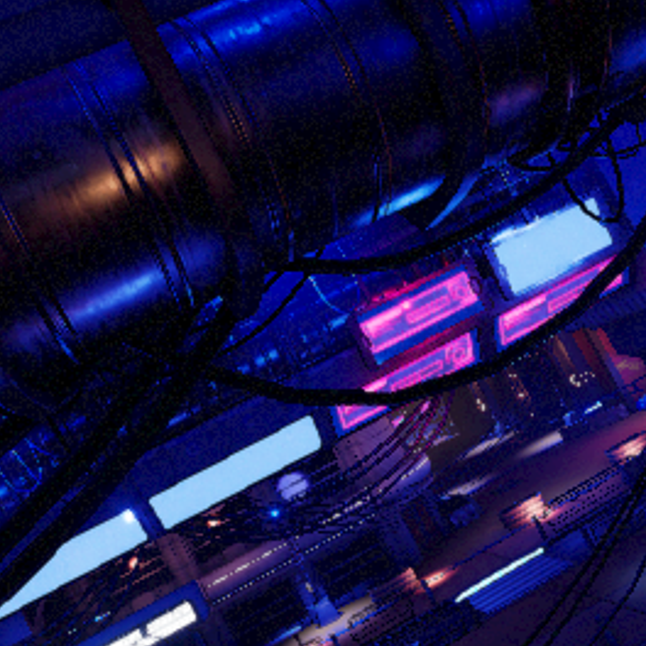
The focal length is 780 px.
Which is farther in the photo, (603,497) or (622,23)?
(603,497)

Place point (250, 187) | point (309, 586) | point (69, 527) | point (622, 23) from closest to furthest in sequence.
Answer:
1. point (250, 187)
2. point (622, 23)
3. point (69, 527)
4. point (309, 586)

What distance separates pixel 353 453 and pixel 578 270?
21.2 m

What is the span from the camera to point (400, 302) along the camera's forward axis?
2009cm

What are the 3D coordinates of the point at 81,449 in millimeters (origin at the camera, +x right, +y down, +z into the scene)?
(-1836, 958, 5829)

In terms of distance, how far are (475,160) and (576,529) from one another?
104ft

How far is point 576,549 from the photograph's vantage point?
3098 cm

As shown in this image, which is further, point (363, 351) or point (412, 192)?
point (363, 351)

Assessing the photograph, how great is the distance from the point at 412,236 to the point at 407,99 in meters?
17.3

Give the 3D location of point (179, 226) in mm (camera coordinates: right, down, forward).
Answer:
(-821, -543, 4418)

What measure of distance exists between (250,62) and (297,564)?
36.2 metres

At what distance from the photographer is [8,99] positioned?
14.5 feet

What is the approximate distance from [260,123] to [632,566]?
25704 millimetres

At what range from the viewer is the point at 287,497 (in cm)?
3977

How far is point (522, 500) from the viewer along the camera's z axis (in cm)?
3855

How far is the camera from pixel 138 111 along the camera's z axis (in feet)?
14.1

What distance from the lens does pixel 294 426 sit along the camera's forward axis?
19.8m

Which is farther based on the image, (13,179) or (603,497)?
(603,497)

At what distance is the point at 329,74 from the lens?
4.52 metres

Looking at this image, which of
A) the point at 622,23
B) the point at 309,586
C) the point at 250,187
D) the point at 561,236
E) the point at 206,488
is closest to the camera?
the point at 250,187

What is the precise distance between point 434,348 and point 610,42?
15.7m

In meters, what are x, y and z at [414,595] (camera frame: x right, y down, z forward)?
(4.01, 12.19, 34.81)

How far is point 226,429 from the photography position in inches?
759
